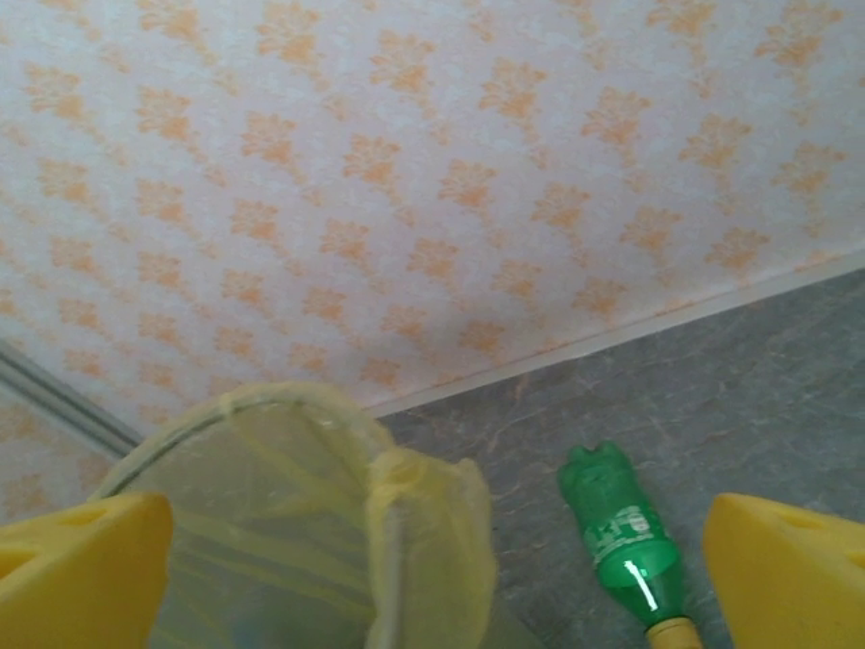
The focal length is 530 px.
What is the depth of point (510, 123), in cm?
46.6
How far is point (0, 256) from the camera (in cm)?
59.0
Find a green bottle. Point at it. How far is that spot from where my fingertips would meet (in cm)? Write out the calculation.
Where the fingertips would meet: pixel (440, 518), depth ≈ 9.3 cm
Green bottle: pixel (625, 534), depth ≈ 37.3 cm
Ahead = object depth - fingertip depth = 37.3 - 9.3 = 28.0 cm
Right of the fingertips ≈ 13.3 cm
Down from the fingertips ≈ 11.7 cm
Distance = sqrt(ahead^2 + right^2 + down^2) = sqrt(28.0^2 + 13.3^2 + 11.7^2) = 33.1 cm
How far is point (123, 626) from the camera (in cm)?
8.0
